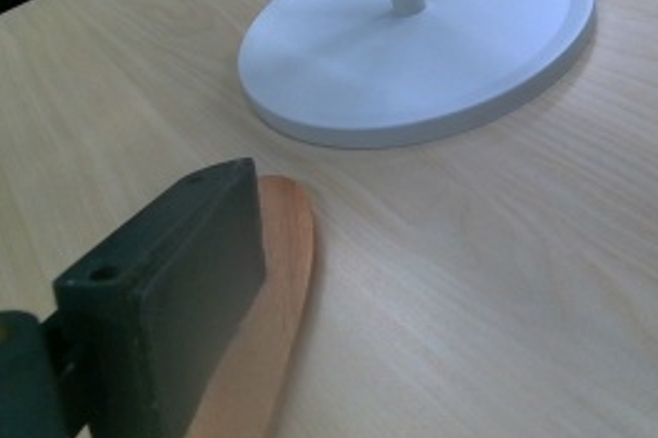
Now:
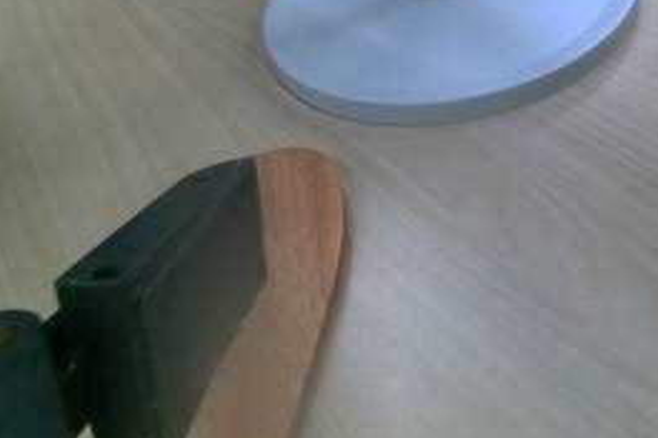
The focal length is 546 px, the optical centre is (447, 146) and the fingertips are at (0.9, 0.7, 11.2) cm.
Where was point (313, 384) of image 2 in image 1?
[285, 400]
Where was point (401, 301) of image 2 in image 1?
[368, 316]
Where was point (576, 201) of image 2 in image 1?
[535, 212]
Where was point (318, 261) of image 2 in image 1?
[290, 283]
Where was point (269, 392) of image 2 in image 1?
[242, 410]
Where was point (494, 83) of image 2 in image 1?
[457, 103]
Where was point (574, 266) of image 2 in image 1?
[532, 274]
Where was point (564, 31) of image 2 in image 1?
[523, 49]
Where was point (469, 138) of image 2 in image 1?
[433, 157]
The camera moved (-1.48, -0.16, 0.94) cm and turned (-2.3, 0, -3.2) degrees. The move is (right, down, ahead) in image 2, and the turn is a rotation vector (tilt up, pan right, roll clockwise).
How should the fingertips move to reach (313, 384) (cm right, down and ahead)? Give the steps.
In image 1: (285, 400)
Lens distortion: small
With the camera's turn undone = (285, 400) rotated by (2.3, 0, 3.2) degrees = (275, 365)
Shift in x = 275 - 313 = -38 px
Pixels from centre = 275 - 447 = -172 px
Depth = (focal length · move right - pixels from centre · move ahead) / shift = (546 · (-1.48) - (-172) · 0.94) / (-38) = (-808.08 - (-161.68)) / (-38) = -646.4 / (-38) = 17.0 cm
Right of the camera = (x - centre x) · depth / focal length = (313 - 447) · 17.0 / 546 = -4.2 cm
Down from the camera = (y - centre y) · depth / focal length = (384 - 146) · 17.0 / 546 = 7.4 cm
Offset = (right, down, depth) - fingertips = (-4.2, 7.4, 17.0) - (0.9, 0.7, 11.2) = (-5.1, 6.7, 5.8) cm
Between the fingers? no
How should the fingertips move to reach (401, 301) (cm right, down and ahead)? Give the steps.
In image 1: (368, 316)
Lens distortion: small
With the camera's turn undone = (368, 316) rotated by (2.3, 0, 3.2) degrees = (360, 288)
Shift in x = 360 - 401 = -41 px
Pixels from centre = 360 - 447 = -87 px
Depth = (focal length · move right - pixels from centre · move ahead) / shift = (546 · (-1.48) - (-87) · 0.94) / (-41) = (-808.08 - (-81.78)) / (-41) = -726.3 / (-41) = 17.7 cm
Right of the camera = (x - centre x) · depth / focal length = (401 - 447) · 17.7 / 546 = -1.5 cm
Down from the camera = (y - centre y) · depth / focal length = (301 - 146) · 17.7 / 546 = 5.0 cm
Offset = (right, down, depth) - fingertips = (-1.5, 5.0, 17.7) - (0.9, 0.7, 11.2) = (-2.4, 4.3, 6.5) cm
Between the fingers? no
